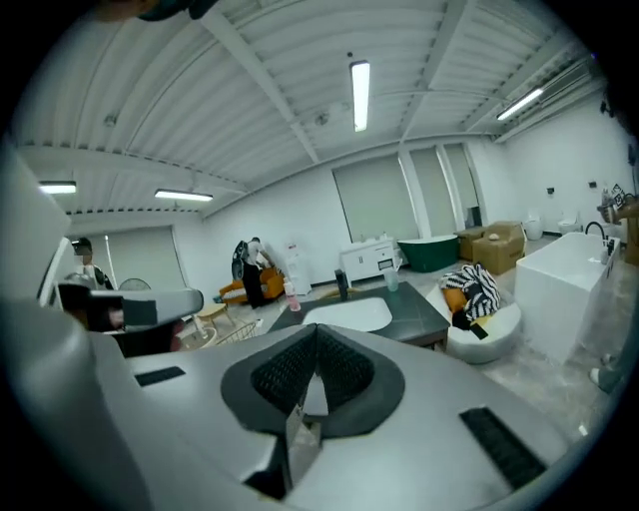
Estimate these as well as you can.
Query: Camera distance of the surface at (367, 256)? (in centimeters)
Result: 274 cm.
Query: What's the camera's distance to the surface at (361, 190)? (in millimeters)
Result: 3088 mm.
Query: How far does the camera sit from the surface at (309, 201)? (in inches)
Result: 131 in.
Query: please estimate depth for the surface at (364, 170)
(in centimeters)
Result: 300 cm.
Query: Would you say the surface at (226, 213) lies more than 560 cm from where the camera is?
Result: No.
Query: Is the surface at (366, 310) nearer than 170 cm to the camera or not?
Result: Yes.
